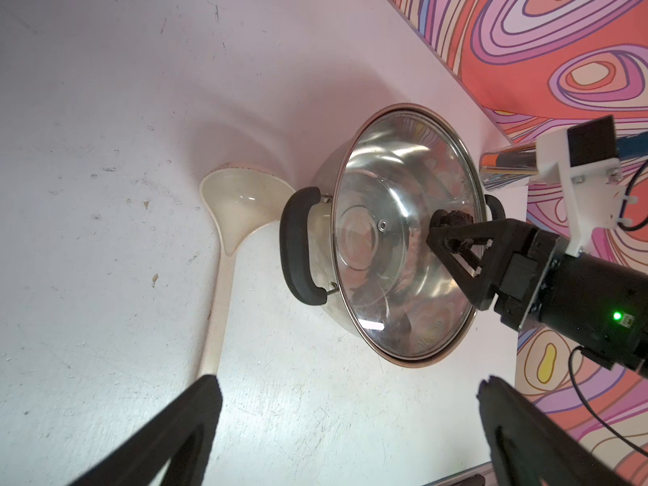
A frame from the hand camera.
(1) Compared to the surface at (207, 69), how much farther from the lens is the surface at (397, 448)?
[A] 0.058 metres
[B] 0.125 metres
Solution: [B] 0.125 metres
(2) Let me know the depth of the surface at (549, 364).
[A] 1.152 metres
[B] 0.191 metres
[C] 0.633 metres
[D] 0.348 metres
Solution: [C] 0.633 metres
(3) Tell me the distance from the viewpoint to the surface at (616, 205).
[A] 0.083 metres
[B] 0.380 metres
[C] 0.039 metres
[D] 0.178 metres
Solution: [D] 0.178 metres
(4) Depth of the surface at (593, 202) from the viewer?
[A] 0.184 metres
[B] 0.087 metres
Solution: [A] 0.184 metres
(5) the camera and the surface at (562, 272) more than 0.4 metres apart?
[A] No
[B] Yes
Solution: [A] No
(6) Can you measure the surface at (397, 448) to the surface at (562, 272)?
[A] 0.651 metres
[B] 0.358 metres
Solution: [B] 0.358 metres
